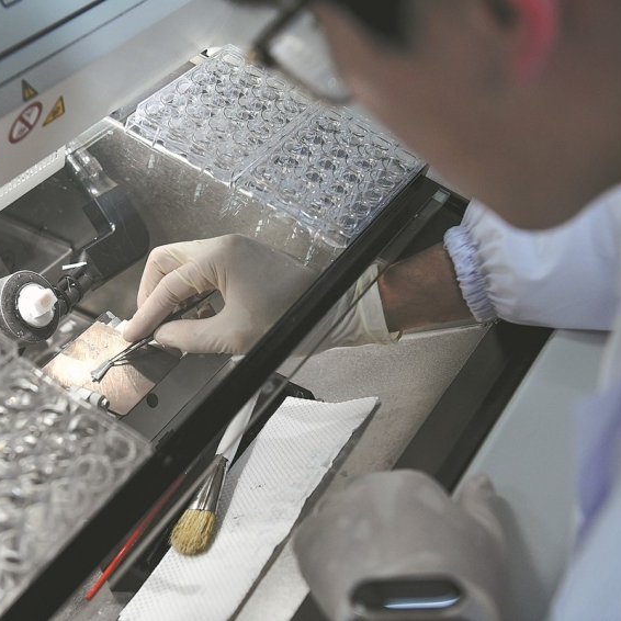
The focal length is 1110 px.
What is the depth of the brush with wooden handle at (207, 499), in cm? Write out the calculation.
Opposite edges: (258, 392), (192, 557)
Real span ≈ 9.9 cm
Span in the image = √((258 - 192)² + (557 - 392)²) = 178 px
Distance = focal length × real span / span in the image = 1110 × 9.9 / 178 = 61.7 cm
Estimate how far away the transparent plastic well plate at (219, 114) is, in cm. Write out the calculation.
Opposite edges: (126, 128), (313, 103)
Real span ≈ 11.6 cm
Span in the image = √((313 - 126)² + (128 - 103)²) = 189 px
Distance = focal length × real span / span in the image = 1110 × 11.6 / 189 = 68.1 cm
